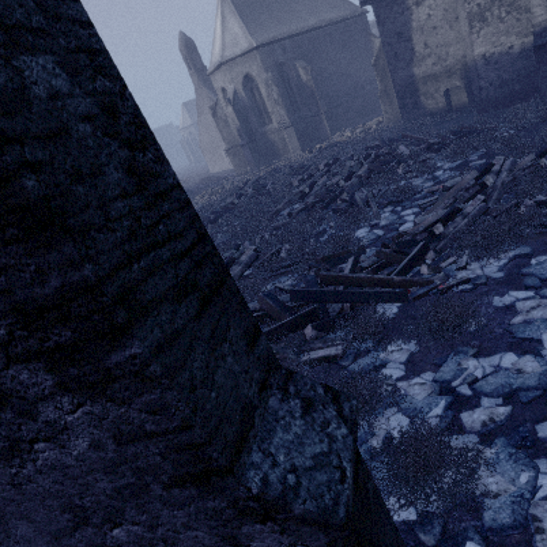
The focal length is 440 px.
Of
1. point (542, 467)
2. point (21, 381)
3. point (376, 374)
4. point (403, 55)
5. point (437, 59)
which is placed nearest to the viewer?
point (21, 381)

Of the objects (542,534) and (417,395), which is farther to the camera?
(417,395)

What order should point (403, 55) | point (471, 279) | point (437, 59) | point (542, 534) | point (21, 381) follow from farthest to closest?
1. point (403, 55)
2. point (437, 59)
3. point (471, 279)
4. point (542, 534)
5. point (21, 381)

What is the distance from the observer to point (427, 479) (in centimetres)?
351

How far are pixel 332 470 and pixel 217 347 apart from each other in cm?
58

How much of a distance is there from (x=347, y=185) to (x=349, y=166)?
3.07m

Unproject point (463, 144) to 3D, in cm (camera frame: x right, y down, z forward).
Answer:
(611, -410, 1350)

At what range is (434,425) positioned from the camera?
12.6 feet

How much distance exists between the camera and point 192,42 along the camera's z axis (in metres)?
44.8

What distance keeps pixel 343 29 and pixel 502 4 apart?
17986mm

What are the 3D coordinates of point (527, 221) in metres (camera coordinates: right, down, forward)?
(4.51, -0.93, 7.24)

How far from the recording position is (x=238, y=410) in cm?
146

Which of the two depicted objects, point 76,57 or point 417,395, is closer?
point 76,57

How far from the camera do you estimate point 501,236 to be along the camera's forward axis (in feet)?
23.1

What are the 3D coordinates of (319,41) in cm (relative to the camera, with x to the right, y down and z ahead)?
(357, -1685, 3276)

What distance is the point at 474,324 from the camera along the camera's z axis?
525 cm

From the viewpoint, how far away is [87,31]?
56.3 inches

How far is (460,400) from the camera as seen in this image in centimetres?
444

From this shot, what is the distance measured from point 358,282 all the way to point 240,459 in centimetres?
622

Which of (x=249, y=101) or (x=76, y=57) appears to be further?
(x=249, y=101)

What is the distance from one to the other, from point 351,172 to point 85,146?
49.7 ft

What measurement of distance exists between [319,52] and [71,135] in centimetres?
3562

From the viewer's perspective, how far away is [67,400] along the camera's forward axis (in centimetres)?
131
